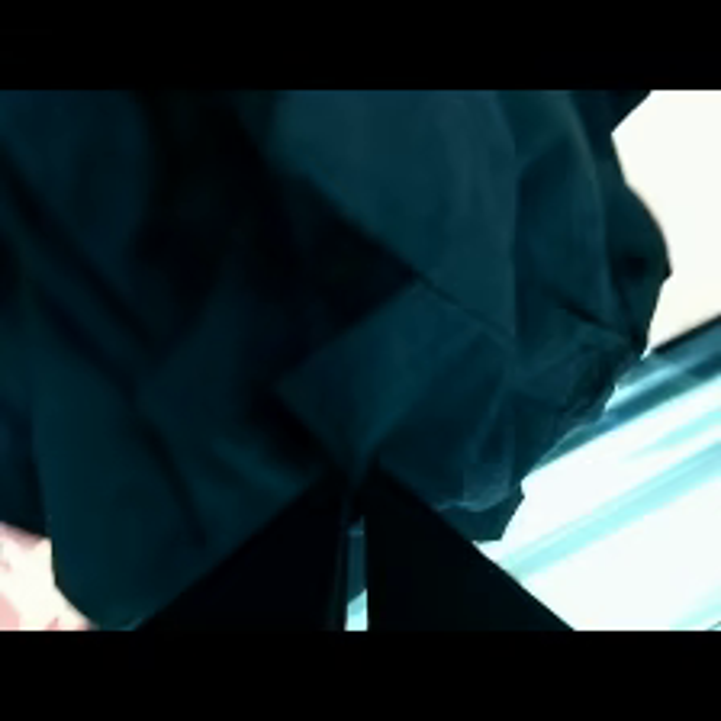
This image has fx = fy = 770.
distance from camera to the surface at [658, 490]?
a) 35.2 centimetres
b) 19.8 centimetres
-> a)
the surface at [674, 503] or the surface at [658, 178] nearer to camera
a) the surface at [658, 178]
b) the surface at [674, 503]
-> a)
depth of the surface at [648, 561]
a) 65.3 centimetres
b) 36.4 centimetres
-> b)
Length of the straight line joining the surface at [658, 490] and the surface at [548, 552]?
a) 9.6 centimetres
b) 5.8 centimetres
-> b)
